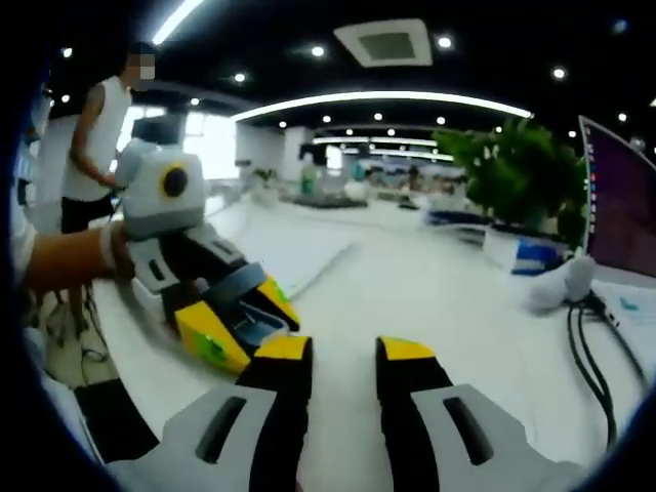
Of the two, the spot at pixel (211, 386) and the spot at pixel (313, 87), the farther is the spot at pixel (313, 87).
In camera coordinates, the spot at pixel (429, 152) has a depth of 4.97 m.
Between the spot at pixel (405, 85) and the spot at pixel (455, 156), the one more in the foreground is the spot at pixel (455, 156).
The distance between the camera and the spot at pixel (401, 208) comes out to 0.88 m.
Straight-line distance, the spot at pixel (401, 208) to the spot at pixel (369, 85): 3.70 m.
